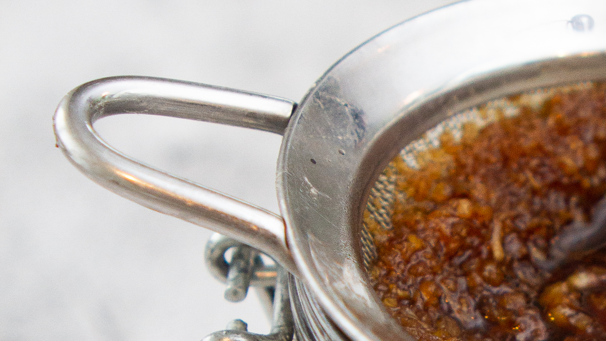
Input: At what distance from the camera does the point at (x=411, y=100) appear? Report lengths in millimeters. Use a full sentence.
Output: Along the camera's viewing axis, the point at (x=411, y=100) is 307 millimeters out.
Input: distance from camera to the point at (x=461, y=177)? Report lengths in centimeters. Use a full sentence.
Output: The z-distance from the camera to the point at (x=461, y=177) is 30.8 centimeters.
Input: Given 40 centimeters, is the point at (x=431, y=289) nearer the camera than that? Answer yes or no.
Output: Yes
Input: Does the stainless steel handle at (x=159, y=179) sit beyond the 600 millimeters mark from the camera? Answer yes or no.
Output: No
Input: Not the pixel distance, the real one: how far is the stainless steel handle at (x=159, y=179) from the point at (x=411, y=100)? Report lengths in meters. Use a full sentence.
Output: As the crow flies, the stainless steel handle at (x=159, y=179) to the point at (x=411, y=100) is 0.039 meters.
